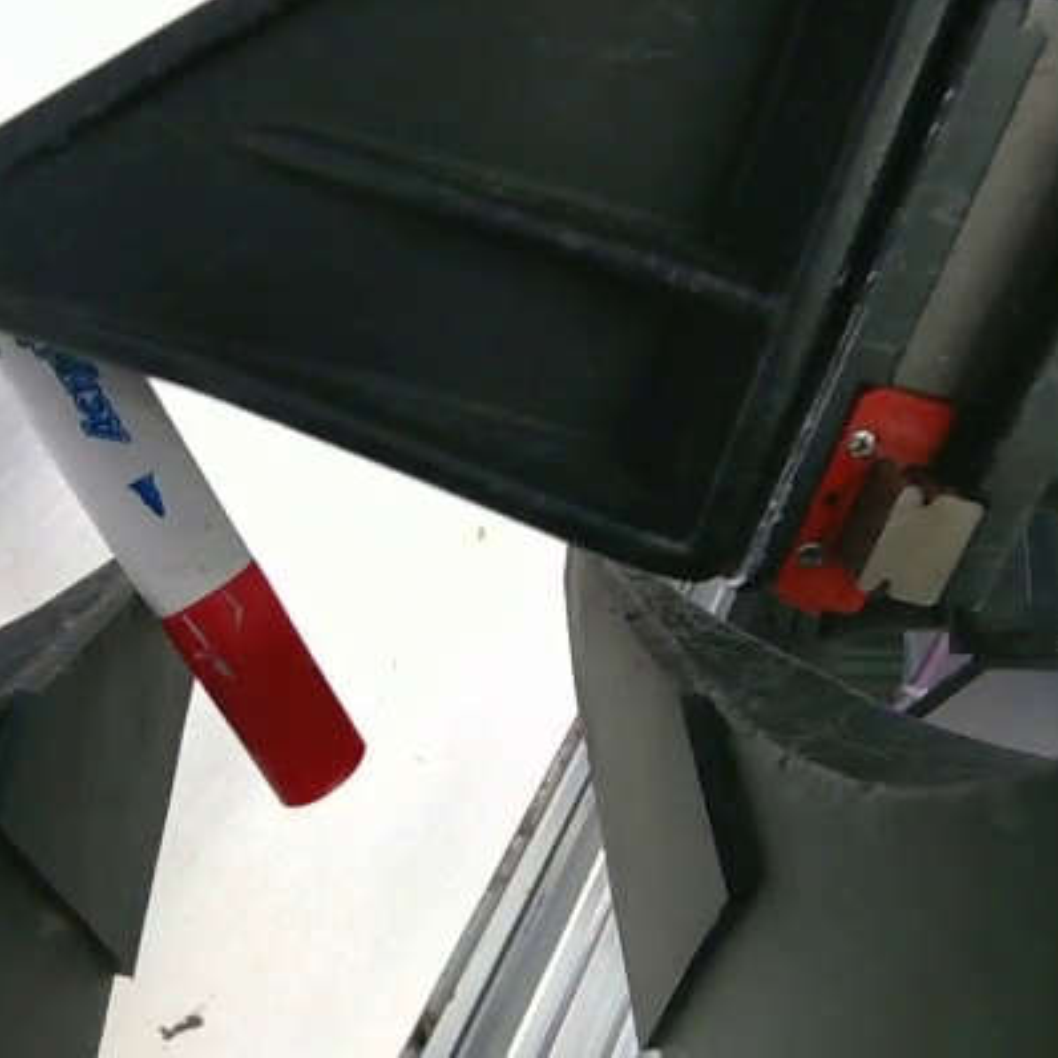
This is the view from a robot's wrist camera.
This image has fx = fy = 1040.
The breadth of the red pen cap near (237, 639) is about 1.2 centimeters.
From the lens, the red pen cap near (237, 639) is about 11.9 centimeters away.
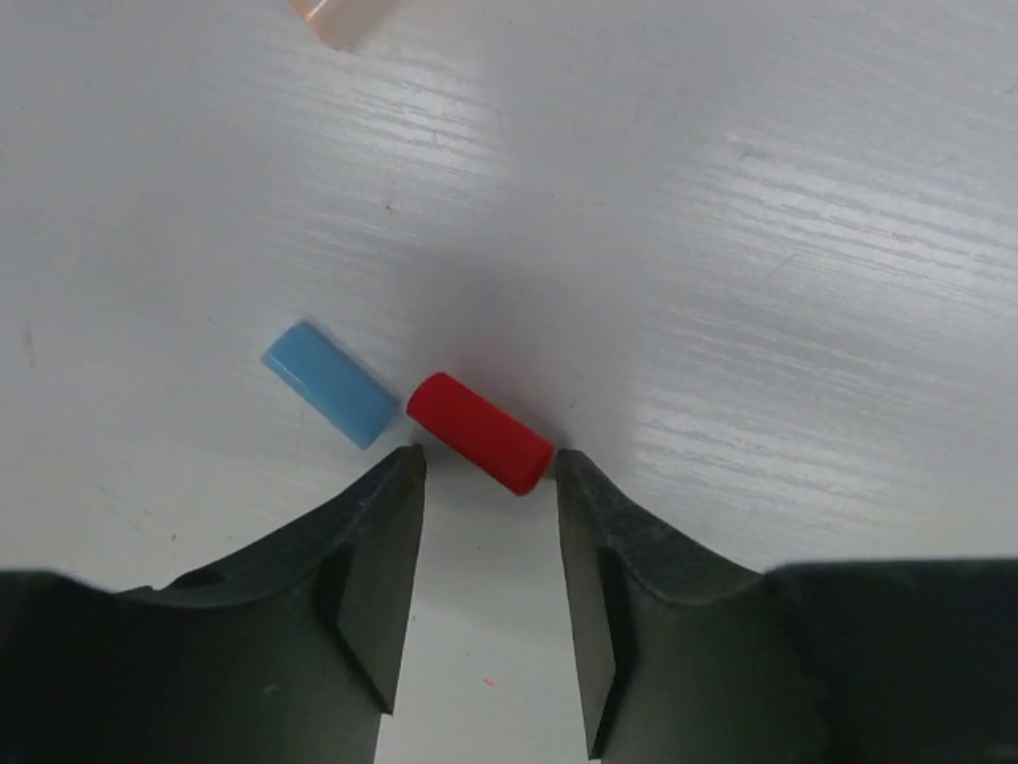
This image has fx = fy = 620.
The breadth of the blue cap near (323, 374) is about 1.3 centimeters.
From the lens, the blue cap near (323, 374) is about 13.8 centimeters away.
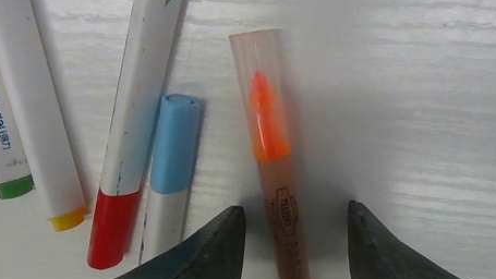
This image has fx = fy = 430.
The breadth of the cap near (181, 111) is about 1.3 centimeters.
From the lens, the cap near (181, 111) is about 13.3 centimeters away.
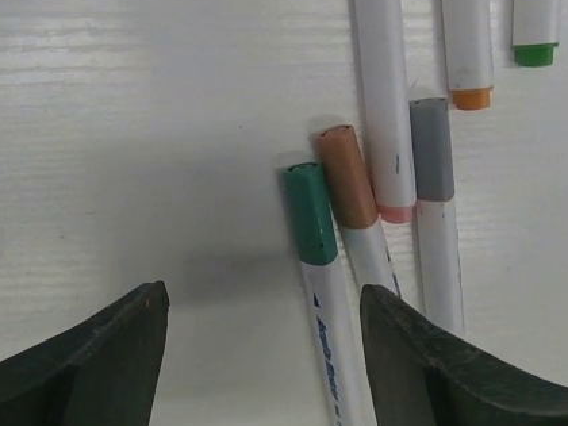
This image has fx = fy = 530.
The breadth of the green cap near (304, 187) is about 1.2 centimeters.
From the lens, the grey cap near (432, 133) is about 15.8 centimeters away.
